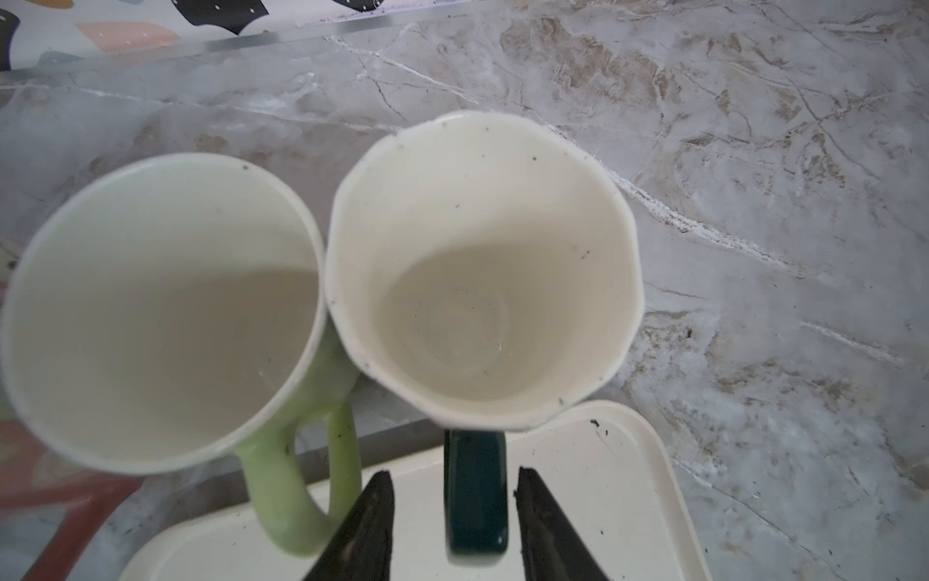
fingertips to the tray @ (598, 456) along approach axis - 2.5 inches
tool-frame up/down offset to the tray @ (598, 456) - down by 2.4 inches
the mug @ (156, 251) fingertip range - 4.7 inches
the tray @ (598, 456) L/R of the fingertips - right
